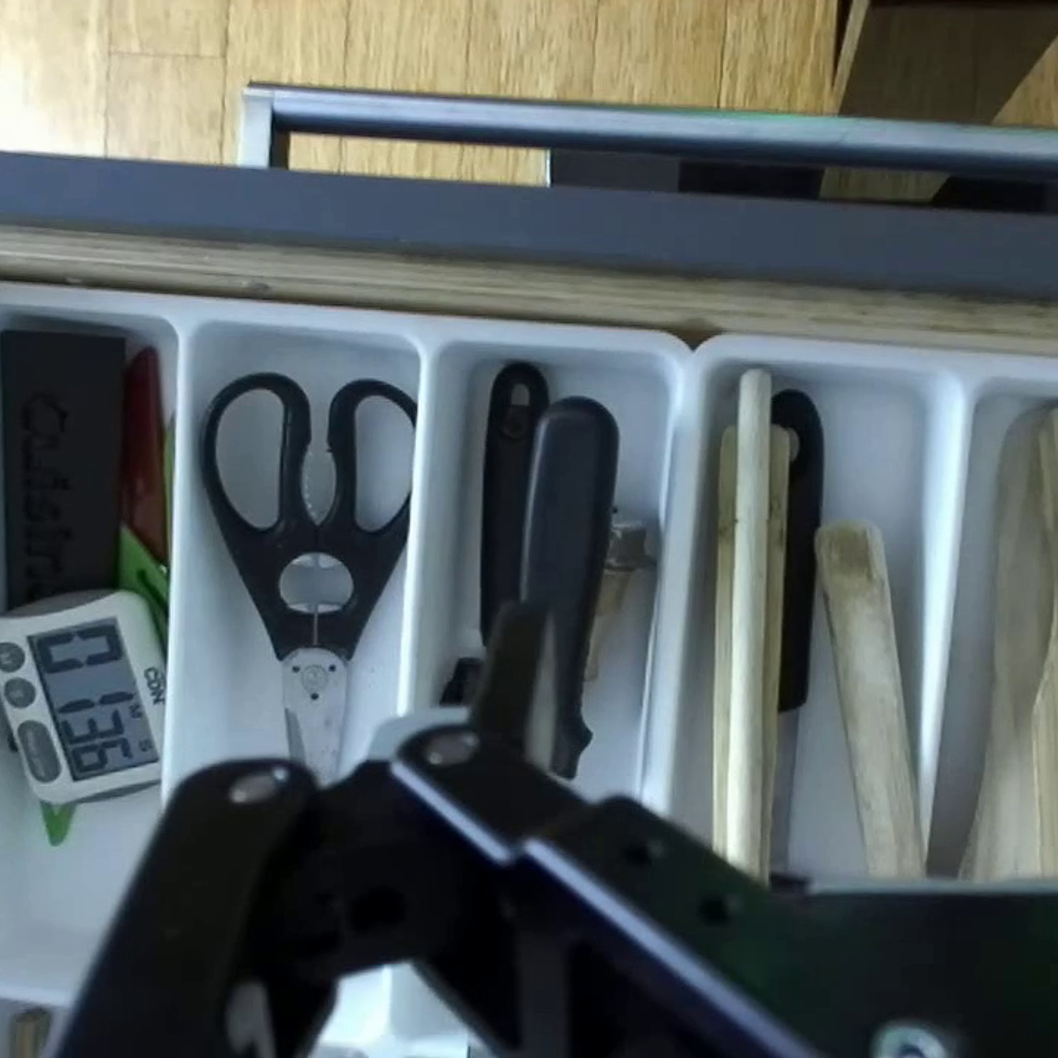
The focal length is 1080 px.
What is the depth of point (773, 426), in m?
0.37
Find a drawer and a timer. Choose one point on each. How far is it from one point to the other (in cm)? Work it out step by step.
Drawer: at (628, 246), depth: about 33.1 cm
Timer: at (81, 695), depth: about 43.0 cm
Difference across the image: about 26.7 cm
Depth difference = 43.0 - 33.1 = 9.9 cm
Straight-line distance = sqrt(difference across the image^2 + depth difference^2) = sqrt(26.7^2 + 9.9^2) = 28.5 cm
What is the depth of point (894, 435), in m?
0.39
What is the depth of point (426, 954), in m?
0.12
